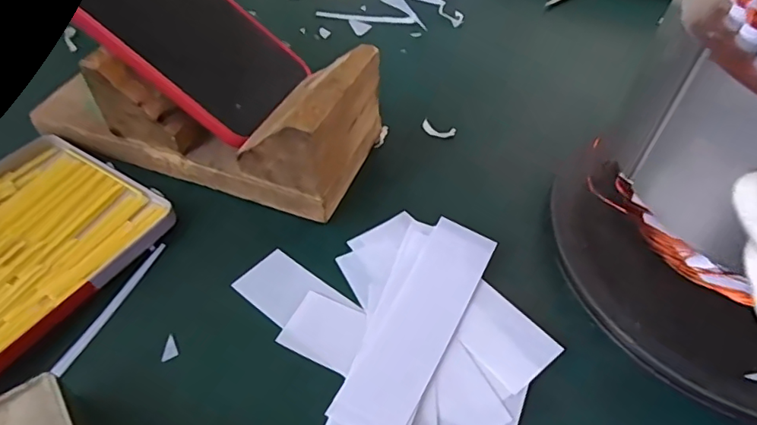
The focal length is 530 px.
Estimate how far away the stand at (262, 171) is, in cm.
31.0
